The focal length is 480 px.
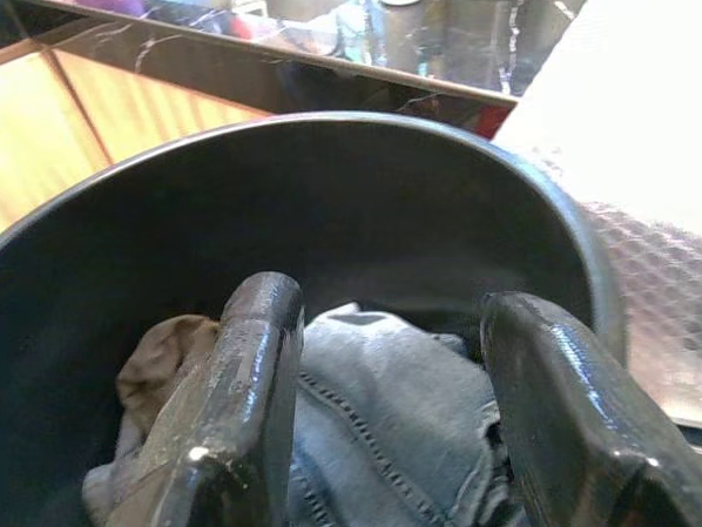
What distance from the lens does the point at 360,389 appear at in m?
0.334

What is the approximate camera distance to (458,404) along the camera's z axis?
30.1 centimetres

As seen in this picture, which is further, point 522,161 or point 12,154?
point 12,154

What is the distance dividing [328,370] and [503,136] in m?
0.194

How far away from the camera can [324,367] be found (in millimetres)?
342

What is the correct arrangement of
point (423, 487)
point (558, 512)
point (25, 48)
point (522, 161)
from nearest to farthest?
point (558, 512), point (522, 161), point (423, 487), point (25, 48)

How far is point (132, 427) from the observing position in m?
0.315

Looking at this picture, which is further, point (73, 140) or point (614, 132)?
point (73, 140)

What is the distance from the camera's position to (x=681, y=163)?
0.220 meters

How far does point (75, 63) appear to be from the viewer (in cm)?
93.5

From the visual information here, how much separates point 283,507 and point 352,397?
266 mm

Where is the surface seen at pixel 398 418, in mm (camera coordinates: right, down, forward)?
(33, 103, 317)

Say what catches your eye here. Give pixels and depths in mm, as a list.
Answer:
- brownish cloth (162, 358): 326 mm

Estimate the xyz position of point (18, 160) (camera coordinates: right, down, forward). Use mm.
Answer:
(-730, -227, 1045)

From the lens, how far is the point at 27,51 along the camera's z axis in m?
0.944

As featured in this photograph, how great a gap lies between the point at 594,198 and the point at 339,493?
22.4 centimetres

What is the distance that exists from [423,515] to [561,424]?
25.2 centimetres

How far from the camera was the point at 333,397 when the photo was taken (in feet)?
1.083
